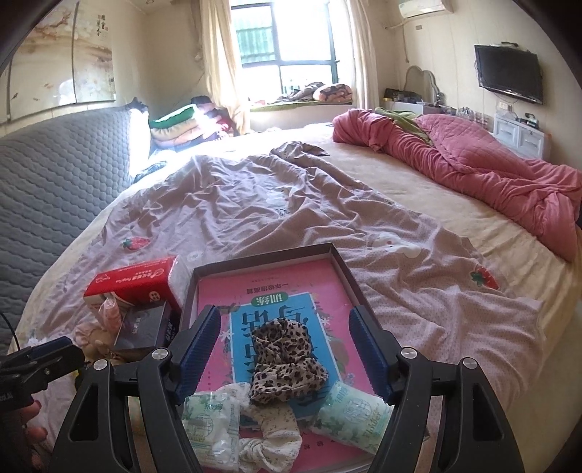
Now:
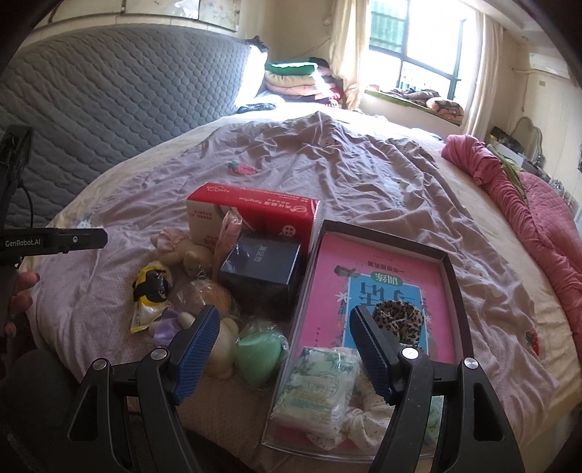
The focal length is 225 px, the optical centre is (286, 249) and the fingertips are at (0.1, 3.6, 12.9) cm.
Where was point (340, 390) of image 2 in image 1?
[216, 428]
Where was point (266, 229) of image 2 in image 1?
[140, 301]
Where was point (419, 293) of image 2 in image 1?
[310, 298]
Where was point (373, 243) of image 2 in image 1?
[249, 269]
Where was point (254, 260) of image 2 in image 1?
[134, 332]
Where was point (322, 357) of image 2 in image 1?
[198, 401]
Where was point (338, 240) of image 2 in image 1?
[214, 281]
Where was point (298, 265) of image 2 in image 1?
[169, 324]
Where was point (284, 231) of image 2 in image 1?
[152, 297]
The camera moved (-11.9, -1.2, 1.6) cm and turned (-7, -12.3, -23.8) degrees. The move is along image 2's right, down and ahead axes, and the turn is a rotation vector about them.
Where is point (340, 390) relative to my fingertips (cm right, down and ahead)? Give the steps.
Match in image 1: (216, 428)
Lens distortion: too large to triangulate
Depth by eye ≈ 14.9 cm
Right of the camera ≈ 4.3 cm
Down from the camera ≈ 11.2 cm
From the fingertips = (right, down, depth) - fingertips = (4.3, 11.2, 14.9) - (0.1, 3.6, 12.9) = (4.2, 7.6, 2.0) cm
If I closed now, would that point be between the fingertips? no
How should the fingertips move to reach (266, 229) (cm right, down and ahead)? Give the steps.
Match in image 1: (140, 301)
Lens distortion: too large to triangulate
Depth by eye ≈ 27.1 cm
Right of the camera = (x - centre x) * depth / focal length = (266 - 286) * 27.1 / 225 = -2.4 cm
Down from the camera = (y - centre y) * depth / focal length = (229 - 249) * 27.1 / 225 = -2.4 cm
From the fingertips = (right, down, depth) - fingertips = (-2.4, -2.4, 27.1) - (0.1, 3.6, 12.9) = (-2.5, -6.0, 14.2) cm
If I closed now, would that point be between the fingertips? no
